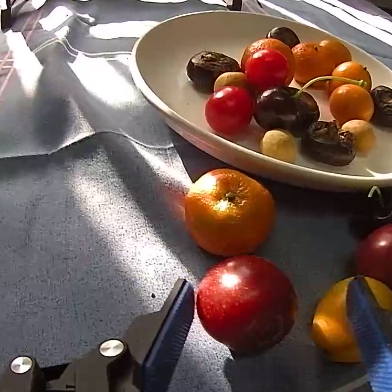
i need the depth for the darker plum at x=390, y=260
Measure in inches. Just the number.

4.9

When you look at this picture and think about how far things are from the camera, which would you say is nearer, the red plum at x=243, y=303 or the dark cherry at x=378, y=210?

red plum

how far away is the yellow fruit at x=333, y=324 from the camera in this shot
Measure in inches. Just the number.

4.3

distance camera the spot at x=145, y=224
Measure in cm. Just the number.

16.5

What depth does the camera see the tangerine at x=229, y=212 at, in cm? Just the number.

14.1

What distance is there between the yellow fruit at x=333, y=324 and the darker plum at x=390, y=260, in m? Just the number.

0.043

